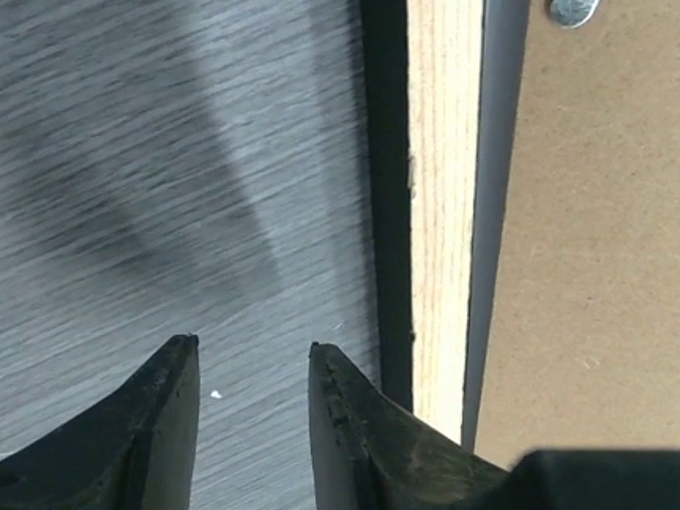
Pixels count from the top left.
the point at (x=677, y=356) camera distance ... 253 millimeters
the point at (x=521, y=441) vs the point at (x=5, y=365) farther ... The point at (x=521, y=441)
true distance the point at (x=60, y=187) to the point at (x=677, y=356) ... 218 millimeters
the point at (x=122, y=288) to the point at (x=508, y=67) dist ... 97 millimeters
measured depth of the point at (x=508, y=67) ... 153 millimeters
depth to the point at (x=280, y=149) ... 144 millimeters
the point at (x=122, y=288) depth estimate ... 148 millimeters
the point at (x=60, y=187) camera range ... 130 millimeters
